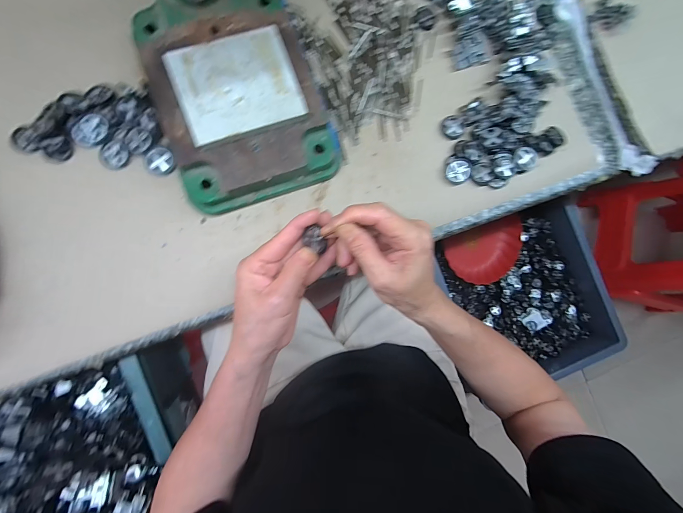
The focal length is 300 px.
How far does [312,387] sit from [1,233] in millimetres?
371

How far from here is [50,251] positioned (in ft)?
0.989

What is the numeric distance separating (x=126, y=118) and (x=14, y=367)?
27.0cm

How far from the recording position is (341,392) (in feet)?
1.299

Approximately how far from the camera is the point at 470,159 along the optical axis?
35.2cm

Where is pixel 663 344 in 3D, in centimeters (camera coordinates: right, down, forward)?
(120.9, 32.9, 113.3)

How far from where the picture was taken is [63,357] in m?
0.306

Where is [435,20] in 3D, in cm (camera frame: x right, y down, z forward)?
(11.3, -28.6, 36.6)

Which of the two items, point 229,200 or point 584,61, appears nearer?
point 229,200

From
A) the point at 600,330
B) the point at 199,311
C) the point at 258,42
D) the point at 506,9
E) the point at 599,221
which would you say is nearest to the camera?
the point at 258,42

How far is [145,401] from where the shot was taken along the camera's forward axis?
36.6cm

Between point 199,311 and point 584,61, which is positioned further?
point 584,61

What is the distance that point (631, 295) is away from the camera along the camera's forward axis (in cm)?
111.2

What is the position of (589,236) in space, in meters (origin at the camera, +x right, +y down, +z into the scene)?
(0.900, -0.073, 1.095)

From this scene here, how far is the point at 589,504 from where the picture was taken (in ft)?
0.653

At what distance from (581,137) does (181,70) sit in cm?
45.4

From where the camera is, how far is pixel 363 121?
34.9 centimetres

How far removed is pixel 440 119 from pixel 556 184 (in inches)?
6.51

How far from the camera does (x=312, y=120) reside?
302mm

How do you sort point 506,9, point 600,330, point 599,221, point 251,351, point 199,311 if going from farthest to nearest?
point 599,221, point 600,330, point 506,9, point 199,311, point 251,351

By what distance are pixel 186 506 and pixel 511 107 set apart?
0.533 m

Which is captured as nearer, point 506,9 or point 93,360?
point 93,360

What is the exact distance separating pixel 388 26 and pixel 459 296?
2.021ft
